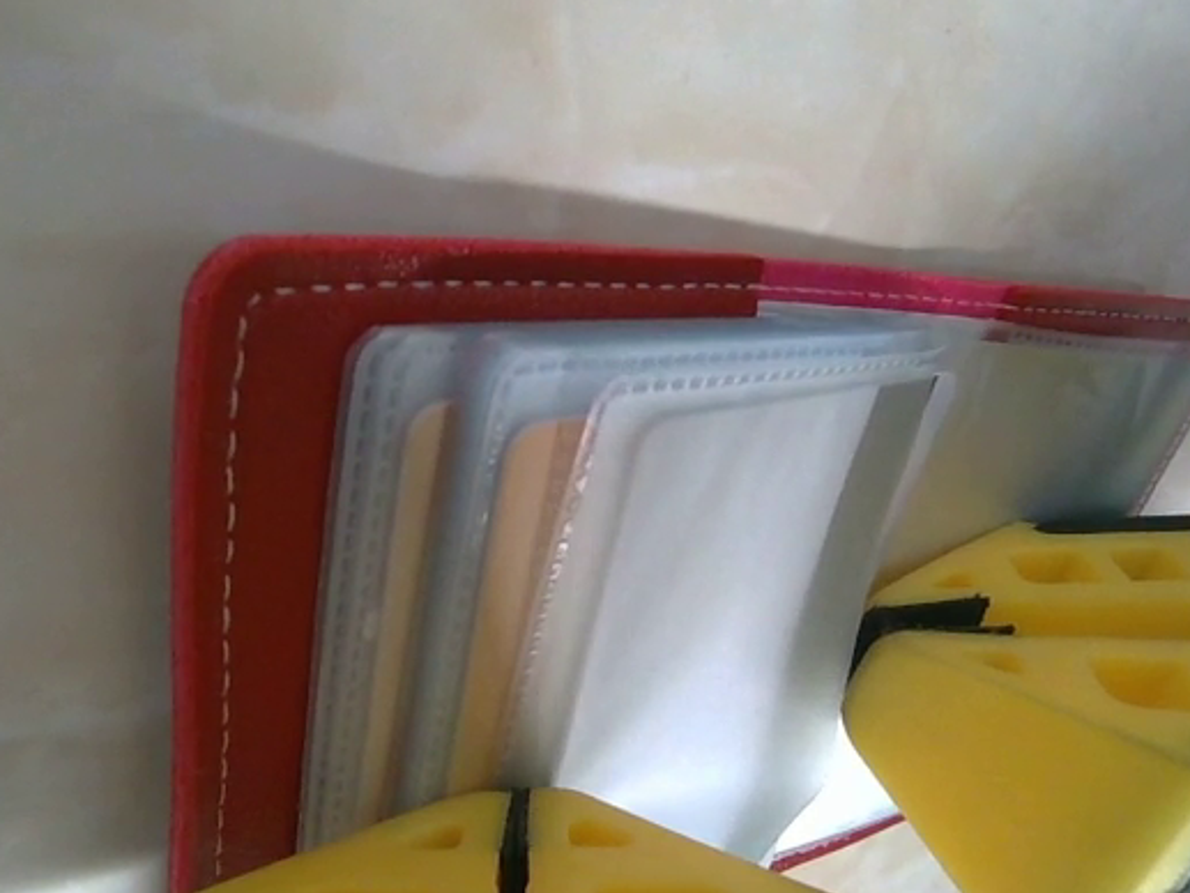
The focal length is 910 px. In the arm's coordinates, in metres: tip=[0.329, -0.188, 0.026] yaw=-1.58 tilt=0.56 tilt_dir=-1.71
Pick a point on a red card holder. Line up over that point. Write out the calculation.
Red card holder: at (277, 309)
Where the gripper would land: (449, 747)
Gap right in the picture: about -0.015 m
Gap up in the picture: about 0.055 m
Picture right, in the arm's axes = (cos(yaw), sin(yaw)) = (cos(-1.58), sin(-1.58)) = (-0.009, -1.000)
Picture up, in the arm's axes = (-sin(yaw), cos(yaw)) = (1.000, -0.009)
Move = gap right * picture right + gap up * picture up = -0.015 * (-0.009, -1.000) + 0.055 * (1.000, -0.009) = (0.055, 0.015) m
New position = tip + move = (0.329, -0.188) + (0.055, 0.015) = (0.384, -0.173) m
Distance to move = sqrt(0.055^2 + 0.015^2) = 0.057 m
Lined up before moving (within 0.02 m)? 0.057 >= 0.02, so no
